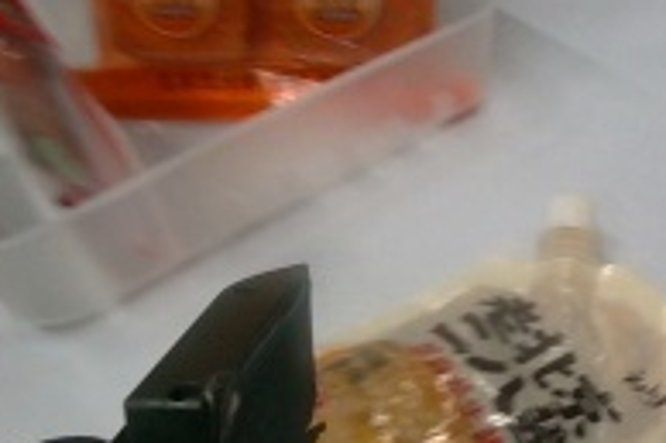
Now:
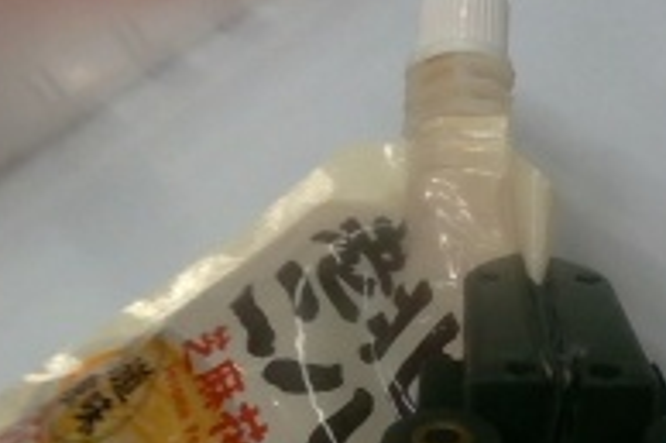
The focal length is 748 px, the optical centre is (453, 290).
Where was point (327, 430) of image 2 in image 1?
[502, 392]
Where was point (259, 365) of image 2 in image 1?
[459, 358]
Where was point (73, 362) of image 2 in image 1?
[323, 351]
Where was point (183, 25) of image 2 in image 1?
[373, 150]
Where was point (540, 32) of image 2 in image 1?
[616, 173]
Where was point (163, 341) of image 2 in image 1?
[391, 345]
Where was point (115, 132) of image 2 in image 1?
[329, 215]
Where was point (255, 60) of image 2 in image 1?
[423, 176]
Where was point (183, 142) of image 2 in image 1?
[377, 225]
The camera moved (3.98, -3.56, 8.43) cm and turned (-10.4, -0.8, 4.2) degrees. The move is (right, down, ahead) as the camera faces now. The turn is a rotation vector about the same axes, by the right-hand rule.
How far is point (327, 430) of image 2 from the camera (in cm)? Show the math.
In image 1: (502, 392)
Lens distortion: small
Without the rotation = (502, 392) rotated by (10.4, 0.8, -4.2) degrees = (514, 252)
Parallax in x = 514 - 327 = 187 px
Pixels from centre = 514 - 453 = 61 px
Depth = (focal length · move right - pixels from centre · move ahead) / parallax = (748 · 3.98 - 61 · 8.43) / 187 = (2977.04 - 514.23) / 187 = 2462.81 / 187 = 13.2 cm
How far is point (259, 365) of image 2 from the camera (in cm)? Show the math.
In image 1: (459, 358)
Lens distortion: small
Without the rotation = (459, 358) rotated by (10.4, 0.8, -4.2) degrees = (469, 221)
Parallax in x = 469 - 259 = 210 px
Pixels from centre = 469 - 453 = 16 px
Depth = (focal length · move right - pixels from centre · move ahead) / parallax = (748 · 3.98 - 16 · 8.43) / 210 = (2977.04 - 134.88) / 210 = 2842.16 / 210 = 13.5 cm
